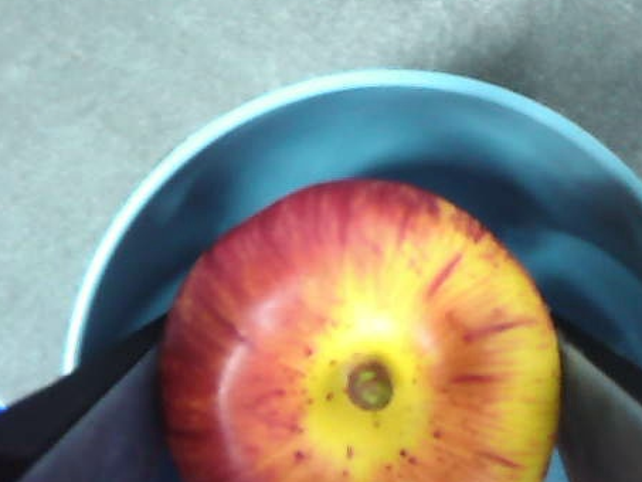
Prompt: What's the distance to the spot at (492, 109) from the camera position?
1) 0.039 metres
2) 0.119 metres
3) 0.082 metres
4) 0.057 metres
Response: 2

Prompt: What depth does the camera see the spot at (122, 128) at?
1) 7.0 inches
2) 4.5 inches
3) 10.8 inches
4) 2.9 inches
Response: 1

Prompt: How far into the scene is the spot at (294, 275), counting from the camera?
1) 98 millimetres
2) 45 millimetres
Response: 1

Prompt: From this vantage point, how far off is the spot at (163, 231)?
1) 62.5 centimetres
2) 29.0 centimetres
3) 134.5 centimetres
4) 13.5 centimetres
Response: 4

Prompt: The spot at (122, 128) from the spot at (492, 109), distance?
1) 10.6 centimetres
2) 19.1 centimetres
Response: 1

